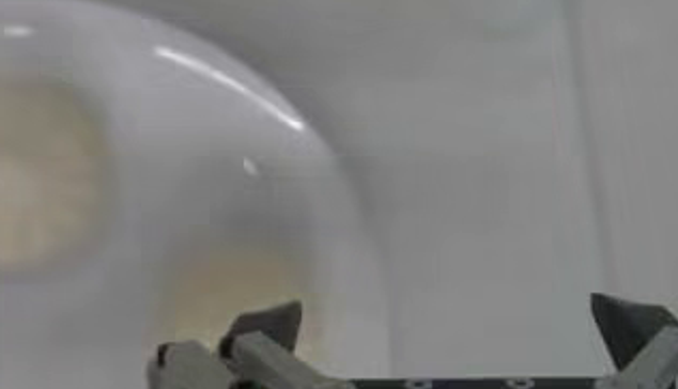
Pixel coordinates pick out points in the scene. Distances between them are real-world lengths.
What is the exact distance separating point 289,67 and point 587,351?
0.286 meters

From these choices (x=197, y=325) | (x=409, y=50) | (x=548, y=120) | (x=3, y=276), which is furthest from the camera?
(x=548, y=120)

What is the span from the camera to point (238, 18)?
15.57 inches

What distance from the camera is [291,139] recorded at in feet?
1.235

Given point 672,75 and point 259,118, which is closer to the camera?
point 259,118

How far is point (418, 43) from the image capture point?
1.483 ft

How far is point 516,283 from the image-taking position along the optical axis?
0.467 m

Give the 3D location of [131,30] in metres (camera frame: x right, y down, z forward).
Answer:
(-0.099, -0.079, 0.347)

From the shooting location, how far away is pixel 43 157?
1.094ft

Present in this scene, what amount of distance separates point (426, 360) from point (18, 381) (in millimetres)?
216

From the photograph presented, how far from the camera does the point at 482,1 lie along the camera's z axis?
0.480m

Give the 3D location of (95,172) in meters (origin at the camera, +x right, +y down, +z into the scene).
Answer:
(-0.112, -0.011, 0.343)

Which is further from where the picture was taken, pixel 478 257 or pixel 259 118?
pixel 478 257

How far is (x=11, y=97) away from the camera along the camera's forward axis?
328 millimetres

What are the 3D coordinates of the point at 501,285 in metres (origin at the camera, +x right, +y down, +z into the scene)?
(0.108, 0.060, 0.460)

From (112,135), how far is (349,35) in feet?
0.510

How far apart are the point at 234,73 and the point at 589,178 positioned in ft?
0.926

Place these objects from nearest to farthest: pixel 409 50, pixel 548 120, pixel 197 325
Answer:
1. pixel 197 325
2. pixel 409 50
3. pixel 548 120

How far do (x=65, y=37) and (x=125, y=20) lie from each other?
2.8 centimetres

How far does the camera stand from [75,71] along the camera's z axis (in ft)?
1.113

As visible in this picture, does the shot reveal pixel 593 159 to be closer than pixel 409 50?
No

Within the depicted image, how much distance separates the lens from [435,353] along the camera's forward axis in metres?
0.428

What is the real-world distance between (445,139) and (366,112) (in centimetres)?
6.0
